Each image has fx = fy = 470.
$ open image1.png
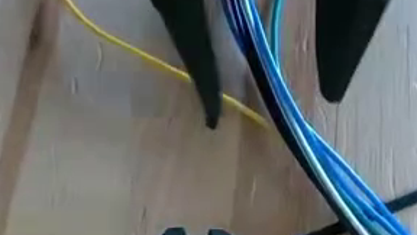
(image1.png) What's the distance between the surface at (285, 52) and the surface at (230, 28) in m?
0.024m
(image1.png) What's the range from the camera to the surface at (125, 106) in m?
0.176m
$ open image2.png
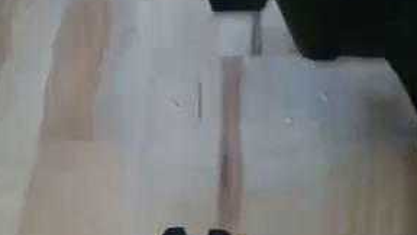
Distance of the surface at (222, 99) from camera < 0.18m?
nope
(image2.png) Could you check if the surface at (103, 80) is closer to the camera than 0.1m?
nope
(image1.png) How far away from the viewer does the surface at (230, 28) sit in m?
0.195m
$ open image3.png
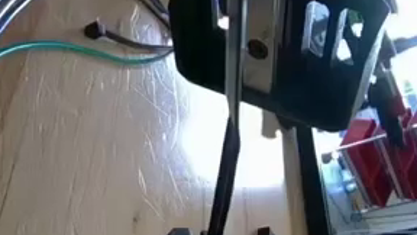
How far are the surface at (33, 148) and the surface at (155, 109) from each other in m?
0.105m
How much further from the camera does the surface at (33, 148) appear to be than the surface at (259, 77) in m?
0.025m
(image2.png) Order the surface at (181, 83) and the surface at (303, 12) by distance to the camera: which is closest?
the surface at (303, 12)
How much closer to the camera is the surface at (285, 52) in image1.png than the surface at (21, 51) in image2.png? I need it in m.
0.052m
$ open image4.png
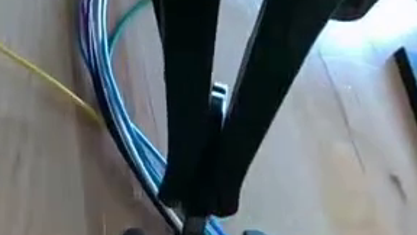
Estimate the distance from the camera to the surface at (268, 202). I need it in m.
0.230m
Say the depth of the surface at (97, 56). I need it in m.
0.217m
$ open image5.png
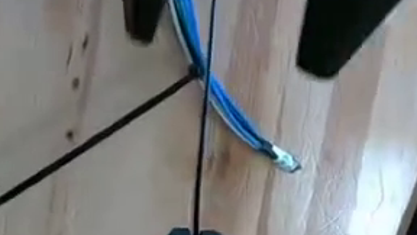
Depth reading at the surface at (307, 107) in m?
0.319m
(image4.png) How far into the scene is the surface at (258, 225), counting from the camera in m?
0.218m
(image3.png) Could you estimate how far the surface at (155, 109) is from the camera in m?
0.265m
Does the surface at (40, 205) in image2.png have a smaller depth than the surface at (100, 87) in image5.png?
yep
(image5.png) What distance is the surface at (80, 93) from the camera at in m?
0.233m
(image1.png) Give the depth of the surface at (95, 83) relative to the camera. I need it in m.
0.177m
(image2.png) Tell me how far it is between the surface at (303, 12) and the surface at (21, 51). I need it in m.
0.172m
